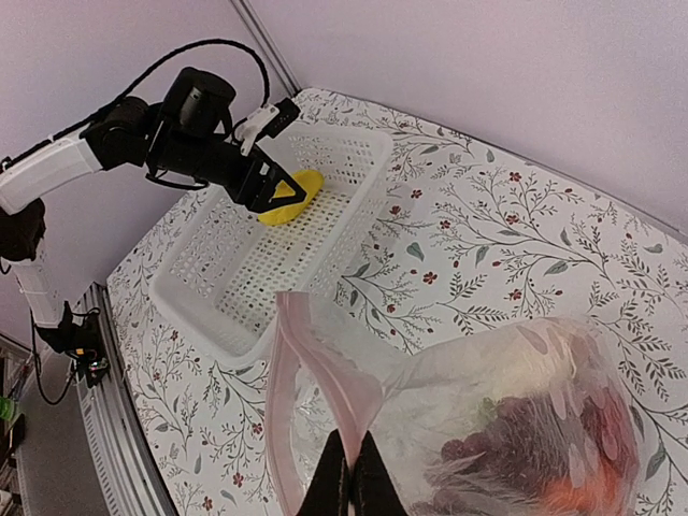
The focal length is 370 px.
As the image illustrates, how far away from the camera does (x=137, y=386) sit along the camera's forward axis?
0.539 meters

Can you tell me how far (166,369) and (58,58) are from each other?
659 millimetres

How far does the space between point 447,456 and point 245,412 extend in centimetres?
26.3

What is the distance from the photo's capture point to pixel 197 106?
350 mm

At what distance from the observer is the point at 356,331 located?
0.438 metres

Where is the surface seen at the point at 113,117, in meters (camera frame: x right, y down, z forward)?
(-0.254, -0.151, 0.327)

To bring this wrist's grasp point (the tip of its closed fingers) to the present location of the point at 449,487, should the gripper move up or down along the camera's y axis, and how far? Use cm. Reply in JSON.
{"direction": "down", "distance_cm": 16.7}

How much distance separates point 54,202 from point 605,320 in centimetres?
101.6

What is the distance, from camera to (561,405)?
0.956ft

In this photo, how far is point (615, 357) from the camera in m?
0.298

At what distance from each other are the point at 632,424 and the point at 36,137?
1.067 meters

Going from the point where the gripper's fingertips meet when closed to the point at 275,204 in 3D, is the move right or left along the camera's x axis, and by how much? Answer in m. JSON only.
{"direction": "left", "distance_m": 0.093}

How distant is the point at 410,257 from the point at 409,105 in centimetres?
32.2

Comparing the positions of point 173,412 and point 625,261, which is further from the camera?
point 173,412

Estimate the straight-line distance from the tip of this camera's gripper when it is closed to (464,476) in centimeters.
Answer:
27.5

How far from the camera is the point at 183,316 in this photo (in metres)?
0.433

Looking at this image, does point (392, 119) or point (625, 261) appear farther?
point (392, 119)

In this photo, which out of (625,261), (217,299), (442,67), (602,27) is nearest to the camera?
(602,27)

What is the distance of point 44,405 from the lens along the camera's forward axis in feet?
2.057

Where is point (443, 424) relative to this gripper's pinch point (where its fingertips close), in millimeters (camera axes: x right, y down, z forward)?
(95, 114, 234)

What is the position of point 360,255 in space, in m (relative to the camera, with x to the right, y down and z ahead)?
(0.021, -0.001, 0.503)

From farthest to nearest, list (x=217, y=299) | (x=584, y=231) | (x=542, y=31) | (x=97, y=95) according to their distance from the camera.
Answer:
1. (x=97, y=95)
2. (x=217, y=299)
3. (x=584, y=231)
4. (x=542, y=31)

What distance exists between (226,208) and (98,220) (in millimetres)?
439

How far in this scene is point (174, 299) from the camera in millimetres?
487

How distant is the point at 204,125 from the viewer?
1.206 feet

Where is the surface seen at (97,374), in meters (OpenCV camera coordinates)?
(-0.491, 0.235, 0.584)

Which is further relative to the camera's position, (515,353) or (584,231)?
(584,231)
